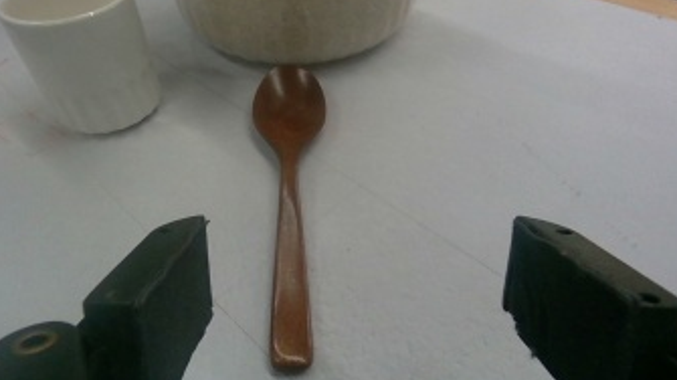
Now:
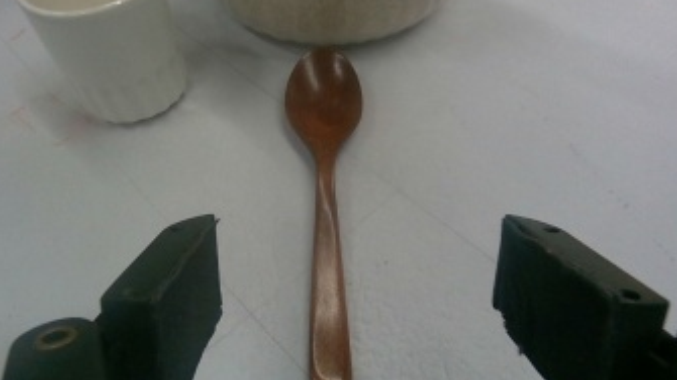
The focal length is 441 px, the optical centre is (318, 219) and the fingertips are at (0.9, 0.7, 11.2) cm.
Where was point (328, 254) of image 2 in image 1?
[289, 242]
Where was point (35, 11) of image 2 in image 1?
[12, 21]
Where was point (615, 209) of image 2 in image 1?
[568, 197]
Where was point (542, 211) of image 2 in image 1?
[500, 200]
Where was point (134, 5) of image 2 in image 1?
[106, 16]
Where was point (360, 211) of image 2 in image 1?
[324, 205]
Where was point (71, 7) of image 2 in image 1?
[47, 17]
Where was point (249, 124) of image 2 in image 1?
[219, 133]
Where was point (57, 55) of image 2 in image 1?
[32, 65]
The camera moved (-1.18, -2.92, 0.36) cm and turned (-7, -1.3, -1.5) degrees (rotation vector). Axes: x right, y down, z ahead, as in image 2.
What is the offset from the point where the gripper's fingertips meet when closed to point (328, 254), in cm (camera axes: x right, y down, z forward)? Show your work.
Same point in image 1: (289, 242)
Lens distortion: small
With the camera's turn undone = (289, 242) rotated by (7, 1.3, 1.5) degrees = (299, 187)
Shift in y = 187 - 254 = -67 px
Pixels from centre = 187 - 219 = -32 px
Depth = (focal length * move down - pixels from centre * move ahead) / shift = (441 * (-2.92) - (-32) * 0.36) / (-67) = (-1287.72 - (-11.52)) / (-67) = -1276.2 / (-67) = 19.0 cm
Right of the camera = (x - centre x) * depth / focal length = (328 - 318) * 19.0 / 441 = 0.4 cm
Down from the camera = (y - centre y) * depth / focal length = (254 - 219) * 19.0 / 441 = 1.5 cm
From the fingertips = (right, down, depth) - fingertips = (0.4, 1.5, 19.0) - (0.9, 0.7, 11.2) = (-0.5, 0.8, 7.8) cm
Between the fingers? no
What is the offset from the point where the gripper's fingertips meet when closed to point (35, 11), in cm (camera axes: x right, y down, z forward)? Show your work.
Same point in image 1: (12, 21)
Lens distortion: small
With the camera's turn undone = (12, 21) rotated by (7, 1.3, 1.5) degrees = (13, -52)
Shift in y = -52 - 11 = -63 px
Pixels from centre = -52 - 219 = -271 px
Depth = (focal length * move down - pixels from centre * move ahead) / shift = (441 * (-2.92) - (-271) * 0.36) / (-63) = (-1287.72 - (-97.56)) / (-63) = -1190.16 / (-63) = 18.9 cm
Right of the camera ≈ -12.3 cm
Down from the camera ≈ -9.1 cm
From the fingertips = (right, down, depth) - fingertips = (-12.3, -9.1, 18.9) - (0.9, 0.7, 11.2) = (-13.2, -9.8, 7.7) cm
Between the fingers? no
